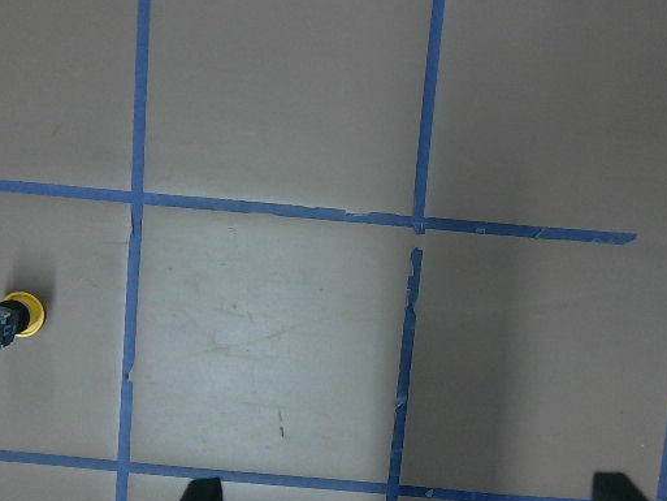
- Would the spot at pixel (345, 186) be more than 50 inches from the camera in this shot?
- no
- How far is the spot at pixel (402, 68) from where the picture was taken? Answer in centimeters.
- Maybe 49.8 centimeters.
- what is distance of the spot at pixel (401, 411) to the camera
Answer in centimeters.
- Approximately 52.4 centimeters.
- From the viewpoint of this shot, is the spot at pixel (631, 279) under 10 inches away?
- no
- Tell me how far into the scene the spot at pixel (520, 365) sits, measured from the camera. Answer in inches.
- It's roughly 20.3 inches from the lens.
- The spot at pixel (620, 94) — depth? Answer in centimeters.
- The camera is 49.3 centimeters from the spot at pixel (620, 94).
